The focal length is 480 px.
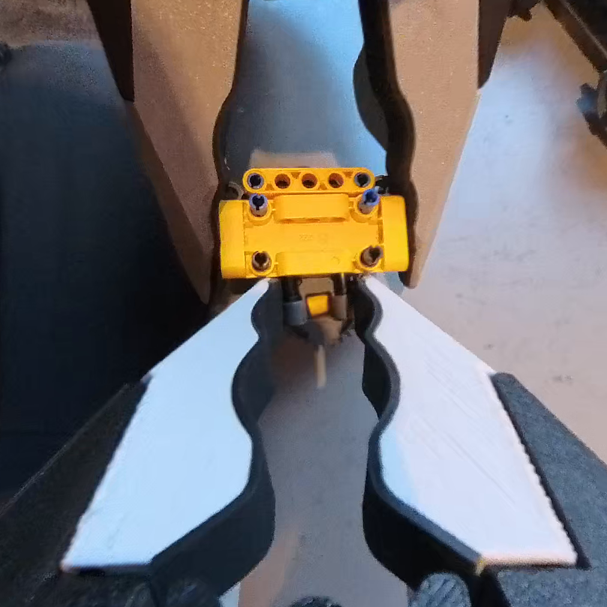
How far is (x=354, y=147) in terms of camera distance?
0.672ft

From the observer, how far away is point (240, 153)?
0.202 meters

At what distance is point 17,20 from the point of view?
40.28 inches

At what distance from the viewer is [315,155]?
20.3 centimetres

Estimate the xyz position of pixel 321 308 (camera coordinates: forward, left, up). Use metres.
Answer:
(0.148, -0.006, -0.002)

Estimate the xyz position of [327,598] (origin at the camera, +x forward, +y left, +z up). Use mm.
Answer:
(155, -8, -98)

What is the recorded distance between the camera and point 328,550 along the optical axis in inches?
6.31

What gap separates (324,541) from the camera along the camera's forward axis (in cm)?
16.1

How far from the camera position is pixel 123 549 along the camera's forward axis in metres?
0.063

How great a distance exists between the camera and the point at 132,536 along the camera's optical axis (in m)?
0.065

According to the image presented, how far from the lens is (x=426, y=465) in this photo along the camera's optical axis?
7.5 centimetres
